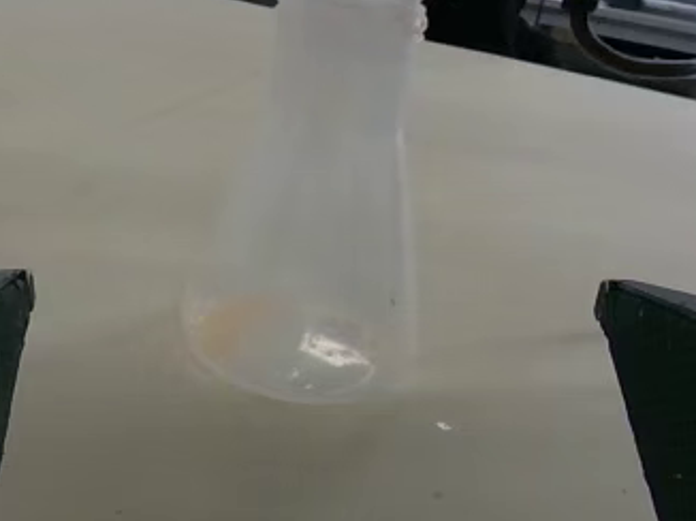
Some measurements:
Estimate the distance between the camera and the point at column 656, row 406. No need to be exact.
93mm.
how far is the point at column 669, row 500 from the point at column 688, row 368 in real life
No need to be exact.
14mm.
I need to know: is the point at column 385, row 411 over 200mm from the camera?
Yes.
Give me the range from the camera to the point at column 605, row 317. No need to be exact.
109mm.
